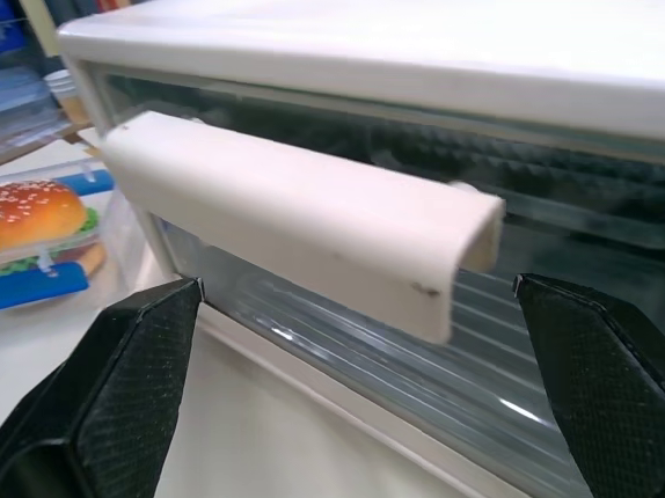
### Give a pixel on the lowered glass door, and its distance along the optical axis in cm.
I don't see any lowered glass door in this image.

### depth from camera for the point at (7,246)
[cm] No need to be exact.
32 centimeters

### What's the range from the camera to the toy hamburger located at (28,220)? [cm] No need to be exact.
34 centimeters

